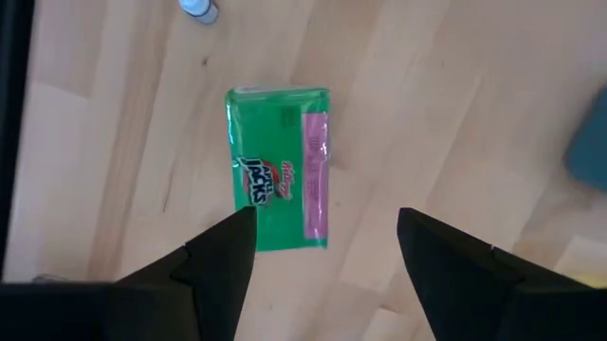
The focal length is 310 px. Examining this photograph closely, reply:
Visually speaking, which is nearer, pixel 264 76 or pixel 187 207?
pixel 264 76

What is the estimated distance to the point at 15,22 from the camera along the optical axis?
0.720 feet

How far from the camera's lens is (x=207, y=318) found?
2.54 inches

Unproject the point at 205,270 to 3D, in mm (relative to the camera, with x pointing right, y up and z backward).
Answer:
(-20, -21, -63)

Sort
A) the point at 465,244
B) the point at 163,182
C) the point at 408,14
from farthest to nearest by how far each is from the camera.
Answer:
the point at 163,182 → the point at 408,14 → the point at 465,244

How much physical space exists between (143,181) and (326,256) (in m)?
0.167

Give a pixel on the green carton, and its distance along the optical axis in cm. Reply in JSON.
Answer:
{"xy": [280, 170], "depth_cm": 12.6}

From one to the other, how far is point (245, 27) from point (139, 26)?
0.252 feet

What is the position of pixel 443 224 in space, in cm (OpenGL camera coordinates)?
(4.2, -1.6, -9.1)

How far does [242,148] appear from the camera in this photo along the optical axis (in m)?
0.123

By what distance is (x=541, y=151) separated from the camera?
25.5 centimetres

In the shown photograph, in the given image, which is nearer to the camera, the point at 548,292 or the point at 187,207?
the point at 548,292

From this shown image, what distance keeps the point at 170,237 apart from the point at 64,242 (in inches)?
3.64

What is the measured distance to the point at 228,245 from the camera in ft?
0.247

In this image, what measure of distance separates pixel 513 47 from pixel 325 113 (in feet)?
0.659

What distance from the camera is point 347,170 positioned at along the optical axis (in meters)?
0.254

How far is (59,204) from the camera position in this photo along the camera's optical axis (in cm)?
25.6

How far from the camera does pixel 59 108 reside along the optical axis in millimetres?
237
